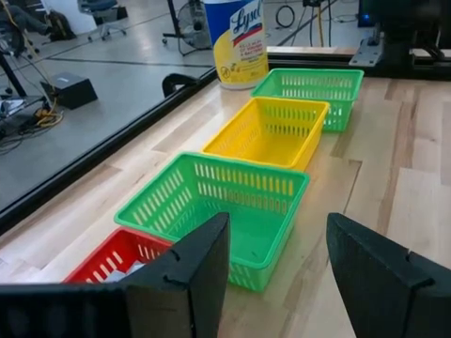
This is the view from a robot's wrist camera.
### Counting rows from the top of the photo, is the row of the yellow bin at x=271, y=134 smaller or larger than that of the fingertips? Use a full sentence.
The row number is smaller for the yellow bin at x=271, y=134.

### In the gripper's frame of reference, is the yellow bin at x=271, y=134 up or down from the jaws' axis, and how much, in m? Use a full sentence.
The TCP, moving up or down in the end effector's frame to center on the yellow bin at x=271, y=134, needs to go 0.047 metres down.

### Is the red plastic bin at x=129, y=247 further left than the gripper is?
yes

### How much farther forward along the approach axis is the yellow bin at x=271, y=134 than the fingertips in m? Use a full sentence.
The axial distance from the jaws to the yellow bin at x=271, y=134 is 0.347 metres.

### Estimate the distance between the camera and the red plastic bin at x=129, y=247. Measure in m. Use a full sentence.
The z-distance from the camera to the red plastic bin at x=129, y=247 is 0.263 metres.

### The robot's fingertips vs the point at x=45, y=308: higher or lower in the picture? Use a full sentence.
In the picture, the robot's fingertips appear higher than the point at x=45, y=308.

